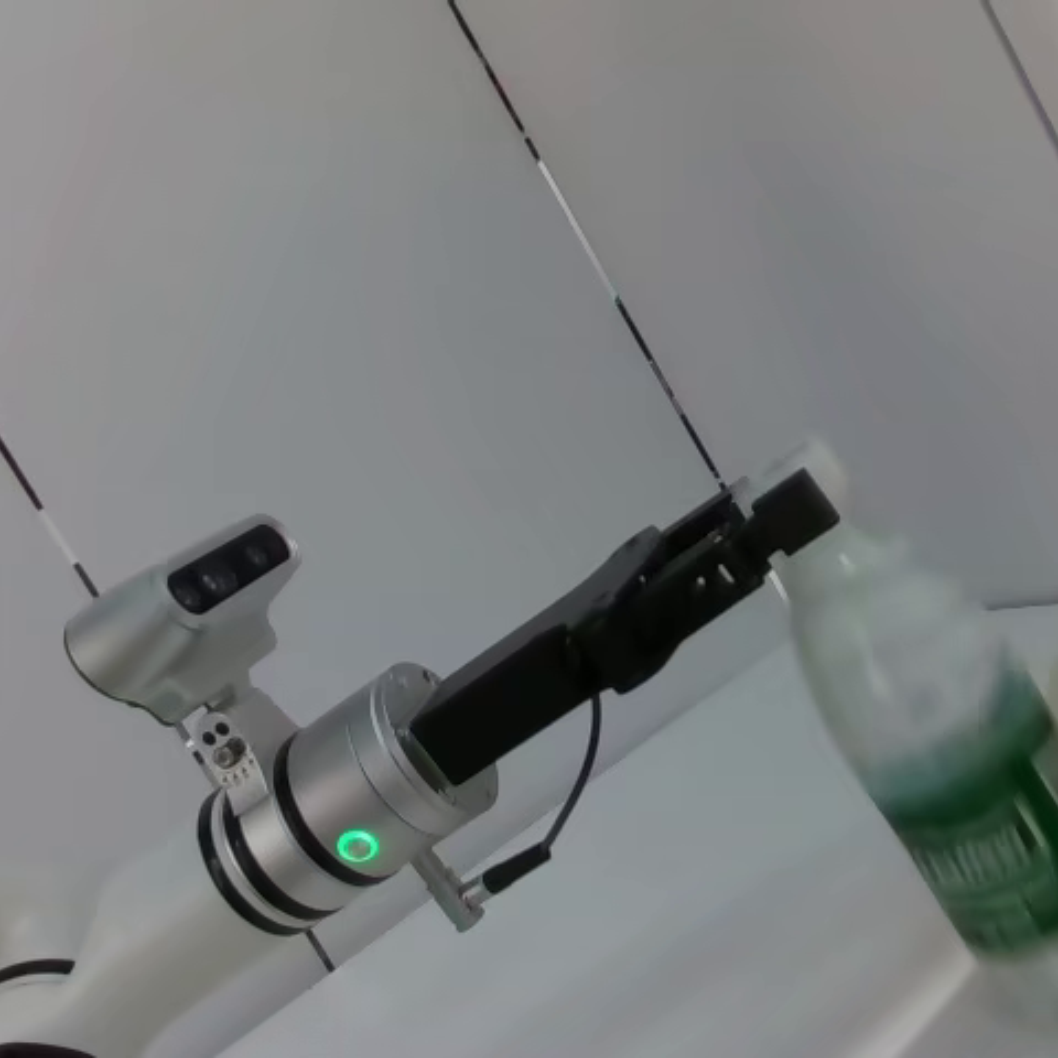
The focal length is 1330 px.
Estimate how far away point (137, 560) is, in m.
0.83
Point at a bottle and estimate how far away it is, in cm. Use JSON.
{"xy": [951, 739], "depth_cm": 37.9}
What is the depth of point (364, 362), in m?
0.89
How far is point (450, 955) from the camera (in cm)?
74.6
